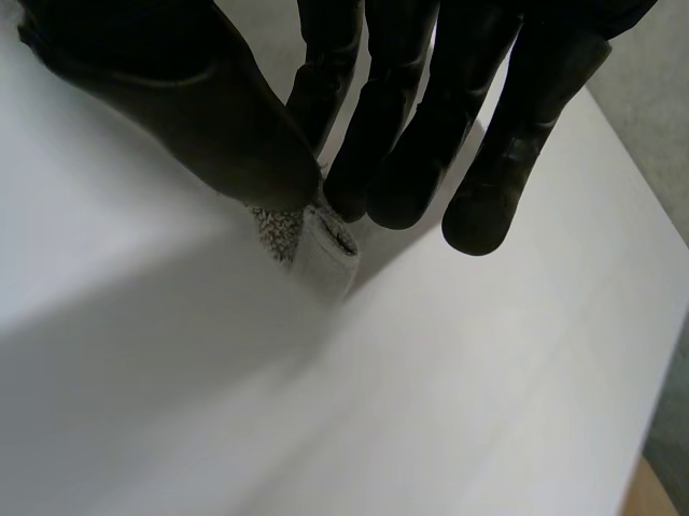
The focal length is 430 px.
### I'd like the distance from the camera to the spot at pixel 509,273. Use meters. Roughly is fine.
Roughly 0.37 m from the viewpoint.

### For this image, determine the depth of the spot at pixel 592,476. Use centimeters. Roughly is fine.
About 35 cm from the camera.

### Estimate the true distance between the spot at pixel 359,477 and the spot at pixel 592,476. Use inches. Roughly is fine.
They're about 9 in apart.

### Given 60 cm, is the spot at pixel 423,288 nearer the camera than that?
yes

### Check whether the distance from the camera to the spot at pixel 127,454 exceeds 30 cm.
no

